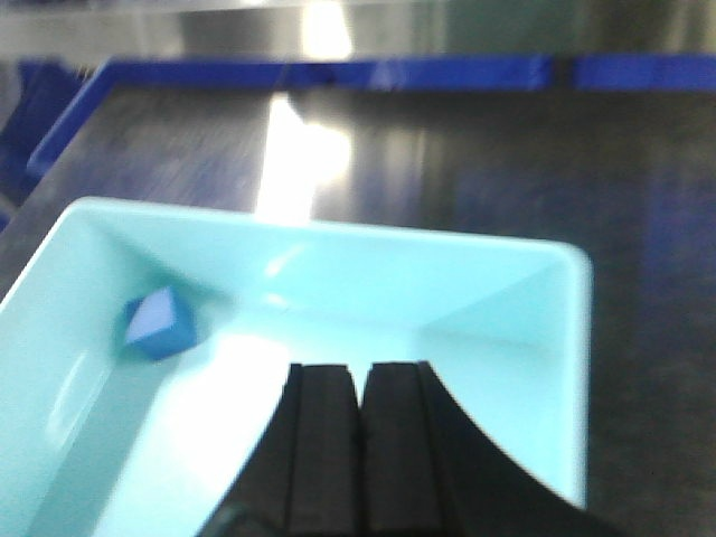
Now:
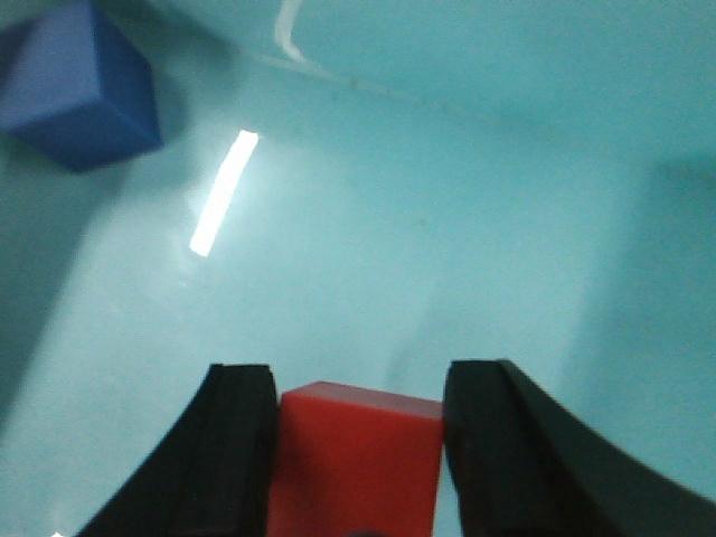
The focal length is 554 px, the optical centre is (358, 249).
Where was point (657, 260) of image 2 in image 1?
hidden
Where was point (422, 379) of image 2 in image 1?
hidden
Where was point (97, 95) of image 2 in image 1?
[171, 325]
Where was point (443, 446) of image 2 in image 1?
on the gripper
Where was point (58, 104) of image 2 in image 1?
[154, 329]
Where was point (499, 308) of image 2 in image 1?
hidden
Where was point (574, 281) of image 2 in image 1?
hidden
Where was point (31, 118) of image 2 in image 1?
[141, 336]
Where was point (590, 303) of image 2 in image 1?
hidden
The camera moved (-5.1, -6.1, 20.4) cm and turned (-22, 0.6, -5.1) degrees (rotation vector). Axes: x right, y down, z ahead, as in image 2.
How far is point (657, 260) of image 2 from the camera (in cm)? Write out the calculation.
Match in image 1: hidden, so can't triangulate
Depth ≈ 17.4 cm
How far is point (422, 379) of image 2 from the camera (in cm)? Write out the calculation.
Match in image 1: hidden, so can't triangulate
Depth ≈ 17.5 cm
